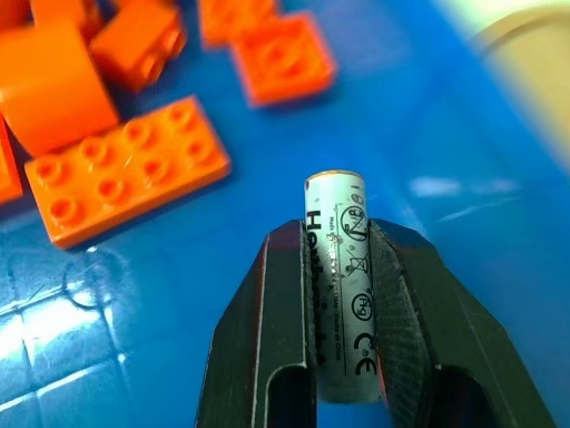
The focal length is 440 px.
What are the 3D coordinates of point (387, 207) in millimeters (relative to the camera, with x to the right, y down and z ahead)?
(37, -2, 160)

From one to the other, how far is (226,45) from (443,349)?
0.16 m

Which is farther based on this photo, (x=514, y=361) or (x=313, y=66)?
(x=313, y=66)

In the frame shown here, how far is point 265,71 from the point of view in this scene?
169 mm

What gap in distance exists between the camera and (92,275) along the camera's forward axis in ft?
0.47

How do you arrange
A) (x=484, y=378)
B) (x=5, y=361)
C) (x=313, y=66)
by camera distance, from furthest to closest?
(x=313, y=66), (x=5, y=361), (x=484, y=378)

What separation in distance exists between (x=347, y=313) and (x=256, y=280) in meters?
0.02

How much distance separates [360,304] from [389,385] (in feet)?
0.06

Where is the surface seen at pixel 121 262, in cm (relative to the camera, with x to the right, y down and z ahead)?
(-5.4, 1.6, 14.4)

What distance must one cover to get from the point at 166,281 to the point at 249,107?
0.07 meters

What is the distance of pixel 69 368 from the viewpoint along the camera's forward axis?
130 mm

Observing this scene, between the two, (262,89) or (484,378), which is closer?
(484,378)

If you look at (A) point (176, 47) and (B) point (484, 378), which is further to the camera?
(A) point (176, 47)

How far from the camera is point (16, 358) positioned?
130mm

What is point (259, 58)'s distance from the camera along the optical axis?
0.17m

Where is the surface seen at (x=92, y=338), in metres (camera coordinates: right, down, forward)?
(-0.060, 0.039, 0.134)

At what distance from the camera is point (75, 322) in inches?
5.33

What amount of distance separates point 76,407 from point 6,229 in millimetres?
64

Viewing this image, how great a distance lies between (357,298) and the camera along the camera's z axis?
3.48 inches

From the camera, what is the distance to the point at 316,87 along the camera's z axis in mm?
173

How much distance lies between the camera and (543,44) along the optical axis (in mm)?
205

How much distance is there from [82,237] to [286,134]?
82 millimetres

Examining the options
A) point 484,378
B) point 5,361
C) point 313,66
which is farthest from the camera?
point 313,66
